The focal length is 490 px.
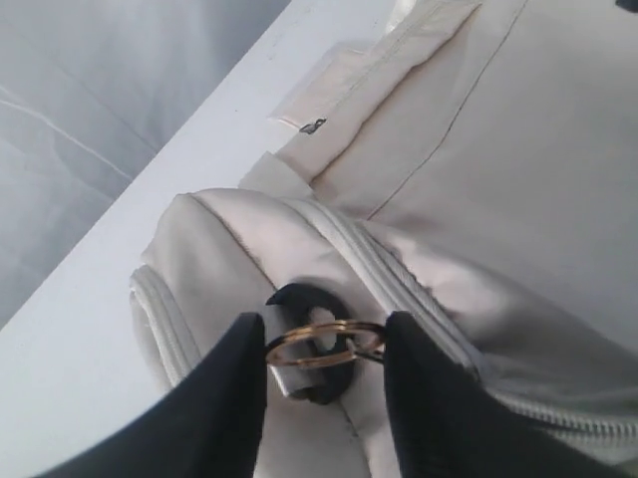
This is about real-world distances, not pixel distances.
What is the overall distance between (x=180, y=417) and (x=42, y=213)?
22.37 inches

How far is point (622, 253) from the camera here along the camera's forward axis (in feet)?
0.663

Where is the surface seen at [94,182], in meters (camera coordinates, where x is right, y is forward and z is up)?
(-0.264, 0.584, 0.040)

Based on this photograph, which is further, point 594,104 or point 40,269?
point 40,269

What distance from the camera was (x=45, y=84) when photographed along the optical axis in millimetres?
504

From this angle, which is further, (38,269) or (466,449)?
(38,269)

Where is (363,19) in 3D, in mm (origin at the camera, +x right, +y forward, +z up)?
(49, 530, 212)

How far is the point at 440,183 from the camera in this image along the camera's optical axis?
271mm

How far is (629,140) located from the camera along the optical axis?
229 millimetres

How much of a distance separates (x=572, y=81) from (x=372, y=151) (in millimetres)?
120

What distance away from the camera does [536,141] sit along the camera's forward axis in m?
0.255

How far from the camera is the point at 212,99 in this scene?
0.579 m

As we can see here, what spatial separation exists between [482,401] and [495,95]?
252 millimetres

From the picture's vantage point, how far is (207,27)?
594 mm

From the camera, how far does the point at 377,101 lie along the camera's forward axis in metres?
0.349

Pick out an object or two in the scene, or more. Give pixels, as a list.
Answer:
- brass-coloured metal ring (321, 346)
- black D-ring (291, 298)

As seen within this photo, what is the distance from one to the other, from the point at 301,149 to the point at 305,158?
13 mm

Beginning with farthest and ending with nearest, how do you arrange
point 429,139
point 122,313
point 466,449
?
1. point 122,313
2. point 429,139
3. point 466,449
